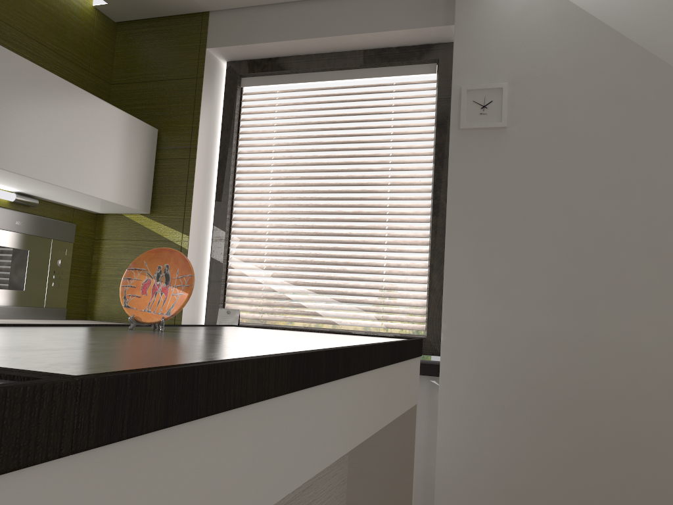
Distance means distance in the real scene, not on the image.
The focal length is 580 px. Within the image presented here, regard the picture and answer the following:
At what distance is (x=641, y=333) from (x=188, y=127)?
7.22 ft

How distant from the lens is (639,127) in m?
2.16

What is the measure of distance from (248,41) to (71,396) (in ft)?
8.90

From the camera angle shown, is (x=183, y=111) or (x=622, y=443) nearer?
(x=622, y=443)

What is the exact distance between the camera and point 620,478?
2044 millimetres

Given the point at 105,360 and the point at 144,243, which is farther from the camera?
the point at 144,243

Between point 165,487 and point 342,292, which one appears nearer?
point 165,487

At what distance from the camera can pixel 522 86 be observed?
2.31 metres

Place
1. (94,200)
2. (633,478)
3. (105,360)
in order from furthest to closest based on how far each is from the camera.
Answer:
(94,200) → (633,478) → (105,360)

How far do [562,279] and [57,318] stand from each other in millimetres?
2251

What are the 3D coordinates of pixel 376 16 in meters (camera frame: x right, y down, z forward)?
(0.18, -1.08, 2.67)

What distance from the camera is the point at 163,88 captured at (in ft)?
9.78

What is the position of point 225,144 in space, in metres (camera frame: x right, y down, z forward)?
(-0.58, -0.56, 3.01)

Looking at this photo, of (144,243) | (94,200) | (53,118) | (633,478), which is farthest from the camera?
(144,243)

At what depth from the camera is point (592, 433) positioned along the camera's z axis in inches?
82.2

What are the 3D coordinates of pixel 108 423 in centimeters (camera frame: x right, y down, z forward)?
(-18, 13, 45)

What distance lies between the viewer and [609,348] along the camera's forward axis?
2105mm

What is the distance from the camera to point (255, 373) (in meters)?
0.69

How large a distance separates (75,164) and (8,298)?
25.8 inches

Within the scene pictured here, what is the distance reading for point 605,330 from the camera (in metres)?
2.12

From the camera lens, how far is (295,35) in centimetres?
279

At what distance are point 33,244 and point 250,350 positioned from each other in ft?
7.00

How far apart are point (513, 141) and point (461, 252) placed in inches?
19.0
